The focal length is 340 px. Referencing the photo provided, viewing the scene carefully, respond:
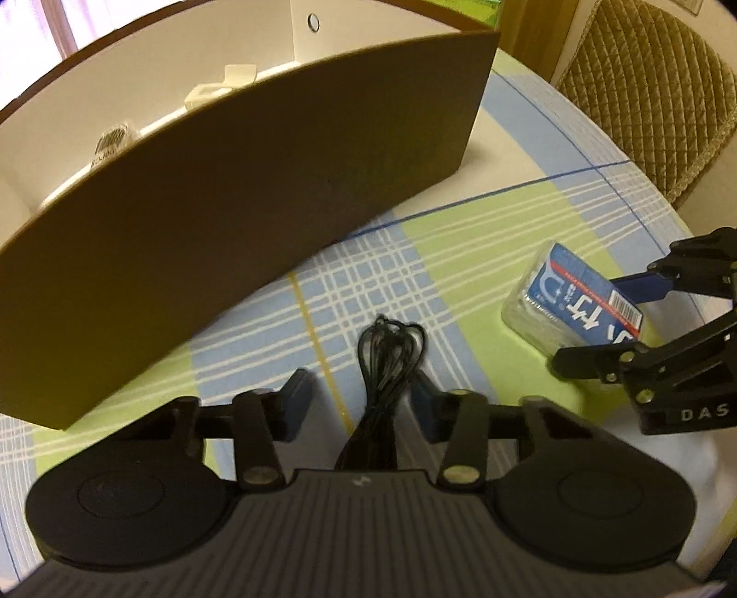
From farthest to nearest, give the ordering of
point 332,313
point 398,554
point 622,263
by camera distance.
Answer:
1. point 622,263
2. point 332,313
3. point 398,554

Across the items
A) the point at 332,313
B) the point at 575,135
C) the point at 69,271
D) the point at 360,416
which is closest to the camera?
the point at 69,271

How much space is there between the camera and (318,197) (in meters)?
0.17

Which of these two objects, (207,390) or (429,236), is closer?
(207,390)

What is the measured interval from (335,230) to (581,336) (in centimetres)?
15.4

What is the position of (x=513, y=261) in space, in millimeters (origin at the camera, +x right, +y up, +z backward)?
(102, 21, -215)

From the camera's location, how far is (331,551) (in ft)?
0.14

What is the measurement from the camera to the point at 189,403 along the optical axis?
90mm

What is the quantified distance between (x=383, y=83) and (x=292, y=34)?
9.80 inches

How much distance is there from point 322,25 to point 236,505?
346mm

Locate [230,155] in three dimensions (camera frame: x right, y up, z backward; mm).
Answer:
(-48, 50, -110)

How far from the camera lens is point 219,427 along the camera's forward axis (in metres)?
0.09

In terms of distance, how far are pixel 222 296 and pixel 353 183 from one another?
3.70 inches

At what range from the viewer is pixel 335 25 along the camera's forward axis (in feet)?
0.77

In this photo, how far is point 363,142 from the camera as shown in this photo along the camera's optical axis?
6.08 inches

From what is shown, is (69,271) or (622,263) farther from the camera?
(622,263)

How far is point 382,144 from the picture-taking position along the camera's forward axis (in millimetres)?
165

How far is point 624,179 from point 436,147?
0.24m

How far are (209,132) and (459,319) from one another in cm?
16.1

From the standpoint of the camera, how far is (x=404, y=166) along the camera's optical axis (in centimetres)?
19.6

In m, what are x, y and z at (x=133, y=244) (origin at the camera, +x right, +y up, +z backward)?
(-0.086, 0.018, -0.107)

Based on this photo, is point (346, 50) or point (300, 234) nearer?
point (300, 234)

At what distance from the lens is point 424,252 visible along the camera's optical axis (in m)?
0.22
